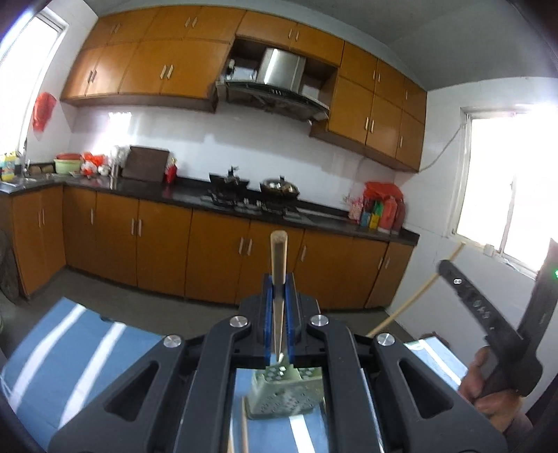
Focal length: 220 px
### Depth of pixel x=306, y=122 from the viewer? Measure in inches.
70.9 in

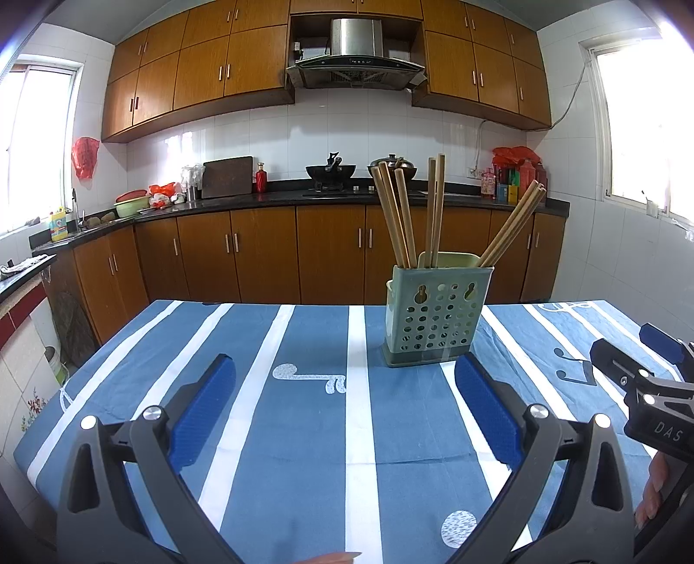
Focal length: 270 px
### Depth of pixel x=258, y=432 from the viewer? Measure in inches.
9.3 in

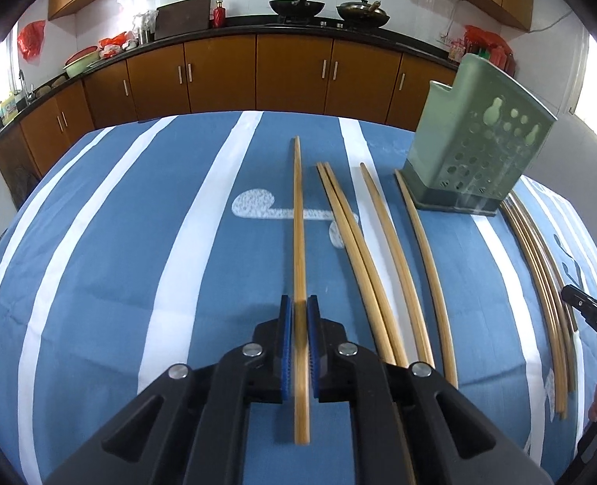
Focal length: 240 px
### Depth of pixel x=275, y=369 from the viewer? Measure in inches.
2.7 in

